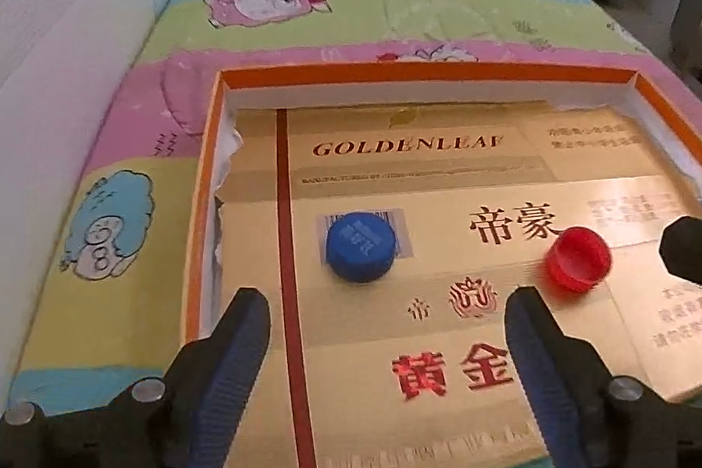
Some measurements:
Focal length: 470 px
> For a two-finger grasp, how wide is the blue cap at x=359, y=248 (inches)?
1.2 inches.
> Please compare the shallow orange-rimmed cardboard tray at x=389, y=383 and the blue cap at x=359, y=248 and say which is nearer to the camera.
The shallow orange-rimmed cardboard tray.
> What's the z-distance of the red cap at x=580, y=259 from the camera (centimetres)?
21.2 centimetres.
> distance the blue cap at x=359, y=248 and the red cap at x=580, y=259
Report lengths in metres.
0.107 metres.
